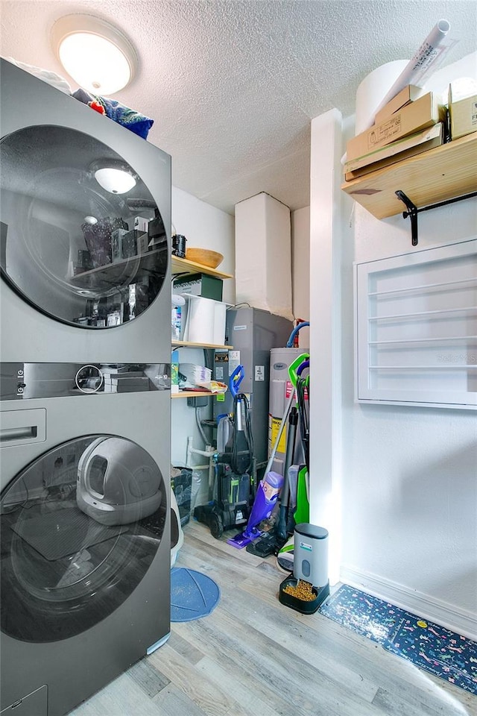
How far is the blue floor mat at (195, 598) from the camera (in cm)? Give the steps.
Edges: (187, 568), (187, 622)
True size ~ 26.4 cm
Size in pixels = 622 - 568 = 54 px
Focal length ~ 350 px
Distance from the camera = focal length * true size / size in pixels = 350 * 26.4 / 54 = 171.1 cm
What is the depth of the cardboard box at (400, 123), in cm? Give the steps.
Edges: (346, 160), (438, 103)
True size ~ 40.3 cm
Size in pixels = sqrt((438 - 346)**2 + (160 - 103)**2) = 108 px
Distance from the camera = focal length * true size / size in pixels = 350 * 40.3 / 108 = 130.6 cm
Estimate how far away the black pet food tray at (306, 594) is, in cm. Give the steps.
Edges: (279, 586), (327, 597)
True size ~ 23.0 cm
Size in pixels = sqrt((327 - 279)**2 + (597 - 586)**2) = 49 px
Distance from the camera = focal length * true size / size in pixels = 350 * 23.0 / 49 = 164.3 cm
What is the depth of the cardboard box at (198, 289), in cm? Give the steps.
Edges: (172, 280), (223, 289)
True size ~ 37.9 cm
Size in pixels = sqrt((223 - 172)**2 + (289 - 280)**2) = 52 px
Distance from the camera = focal length * true size / size in pixels = 350 * 37.9 / 52 = 255.1 cm
